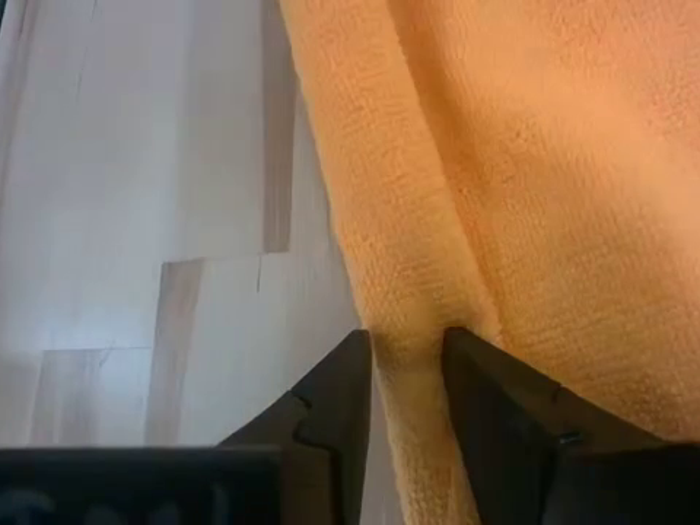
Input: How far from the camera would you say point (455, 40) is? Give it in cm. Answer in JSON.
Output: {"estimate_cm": 12}
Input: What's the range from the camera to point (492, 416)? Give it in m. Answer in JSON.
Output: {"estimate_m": 0.08}
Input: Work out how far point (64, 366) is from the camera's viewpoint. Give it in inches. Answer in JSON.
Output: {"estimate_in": 6}
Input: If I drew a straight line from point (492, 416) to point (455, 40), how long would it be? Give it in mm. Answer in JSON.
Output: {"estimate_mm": 95}
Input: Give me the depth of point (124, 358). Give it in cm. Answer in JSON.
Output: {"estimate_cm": 14}
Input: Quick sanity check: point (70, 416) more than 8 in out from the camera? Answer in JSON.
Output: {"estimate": false}
